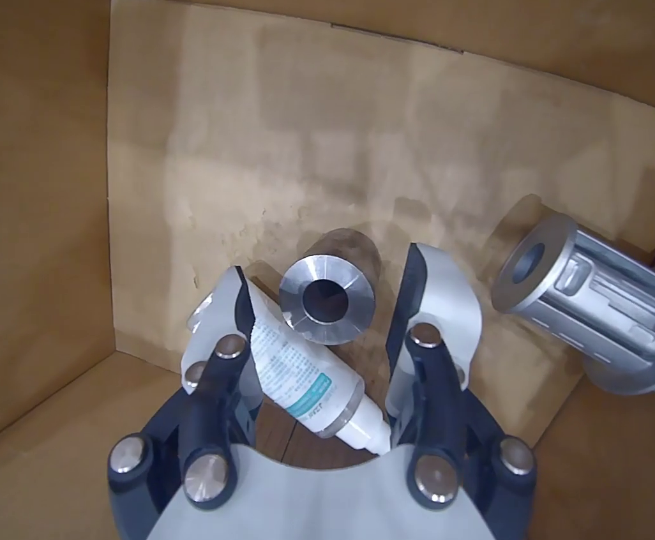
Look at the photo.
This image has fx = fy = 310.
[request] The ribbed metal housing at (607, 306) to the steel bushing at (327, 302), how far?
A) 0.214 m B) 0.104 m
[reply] B) 0.104 m
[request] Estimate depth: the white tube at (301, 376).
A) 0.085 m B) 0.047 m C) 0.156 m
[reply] C) 0.156 m
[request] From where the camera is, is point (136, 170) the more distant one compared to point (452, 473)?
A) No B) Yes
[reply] B) Yes
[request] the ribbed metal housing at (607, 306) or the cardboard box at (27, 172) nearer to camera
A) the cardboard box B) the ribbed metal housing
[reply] B) the ribbed metal housing
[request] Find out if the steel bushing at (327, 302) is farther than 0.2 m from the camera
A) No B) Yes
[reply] A) No
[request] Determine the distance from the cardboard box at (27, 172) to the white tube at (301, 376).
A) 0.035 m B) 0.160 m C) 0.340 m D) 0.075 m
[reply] B) 0.160 m
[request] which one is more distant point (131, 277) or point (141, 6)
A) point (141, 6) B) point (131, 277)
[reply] B) point (131, 277)
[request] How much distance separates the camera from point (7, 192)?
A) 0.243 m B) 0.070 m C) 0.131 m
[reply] C) 0.131 m
